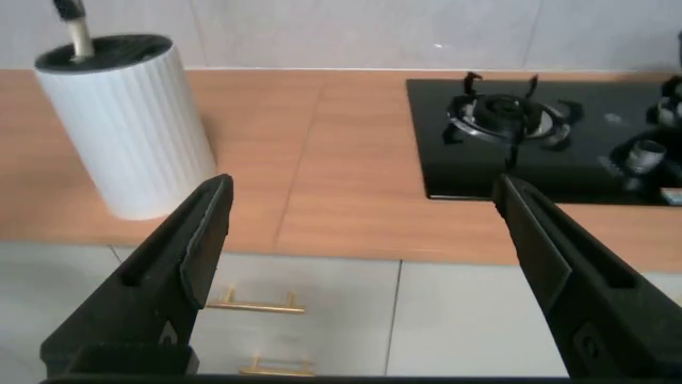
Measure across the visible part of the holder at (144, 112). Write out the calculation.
Physical span: about 14.2 cm
Edge pixels: (76, 149), (189, 89)
Span in the image = sqrt((189 - 76)^2 + (149 - 89)^2) = 128 px
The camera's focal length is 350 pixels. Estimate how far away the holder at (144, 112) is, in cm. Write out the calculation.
Distance = focal length * physical span / span in the image = 350 * 14.2 / 128 = 38.8 cm
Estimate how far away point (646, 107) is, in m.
0.655
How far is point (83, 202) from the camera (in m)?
0.480
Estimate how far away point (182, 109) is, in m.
0.436
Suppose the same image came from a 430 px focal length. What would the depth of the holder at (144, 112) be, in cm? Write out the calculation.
Distance = focal length * physical span / span in the image = 430 * 14.2 / 128 = 47.7 cm
